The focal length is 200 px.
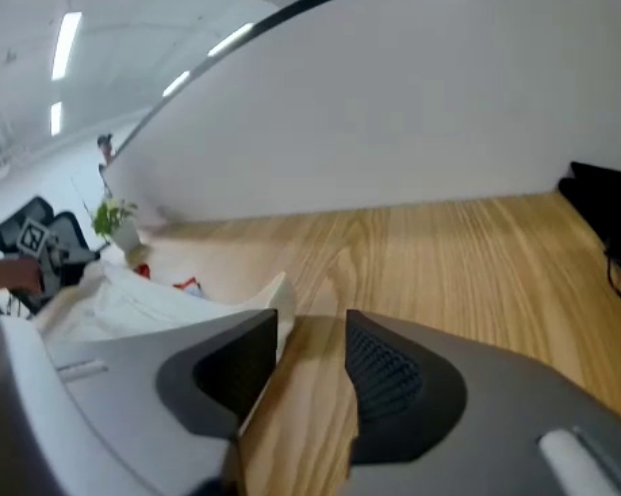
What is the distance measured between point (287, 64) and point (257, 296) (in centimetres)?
24.0

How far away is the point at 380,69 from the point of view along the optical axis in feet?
0.483

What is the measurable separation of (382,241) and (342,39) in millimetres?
209

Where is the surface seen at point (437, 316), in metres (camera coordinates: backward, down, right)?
(-0.123, 0.048, 0.083)

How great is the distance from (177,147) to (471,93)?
1.463 ft

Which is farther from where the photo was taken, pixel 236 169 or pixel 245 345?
pixel 236 169

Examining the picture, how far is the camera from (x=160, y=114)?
0.272m

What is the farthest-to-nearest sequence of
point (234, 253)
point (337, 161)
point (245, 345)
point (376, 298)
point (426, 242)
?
point (234, 253), point (337, 161), point (426, 242), point (376, 298), point (245, 345)

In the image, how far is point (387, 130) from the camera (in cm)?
18.8

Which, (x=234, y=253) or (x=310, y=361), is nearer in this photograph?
(x=310, y=361)

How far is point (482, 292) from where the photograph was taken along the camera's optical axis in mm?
120

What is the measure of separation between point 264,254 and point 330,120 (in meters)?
0.176

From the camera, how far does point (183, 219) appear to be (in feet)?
1.513

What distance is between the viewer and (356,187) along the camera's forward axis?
24.8 centimetres

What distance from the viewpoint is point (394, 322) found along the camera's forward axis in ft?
0.298

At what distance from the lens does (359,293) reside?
0.161 m

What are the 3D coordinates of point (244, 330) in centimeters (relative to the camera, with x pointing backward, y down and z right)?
(-8.2, 3.5, -2.7)

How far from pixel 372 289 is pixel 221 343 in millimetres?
120

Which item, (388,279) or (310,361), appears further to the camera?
(388,279)

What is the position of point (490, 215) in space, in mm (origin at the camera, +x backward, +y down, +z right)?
(-164, -26, 180)

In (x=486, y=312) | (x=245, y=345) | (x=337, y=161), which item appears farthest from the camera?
(x=337, y=161)

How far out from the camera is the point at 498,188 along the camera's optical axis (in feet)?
0.592

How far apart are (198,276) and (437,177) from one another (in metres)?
0.318
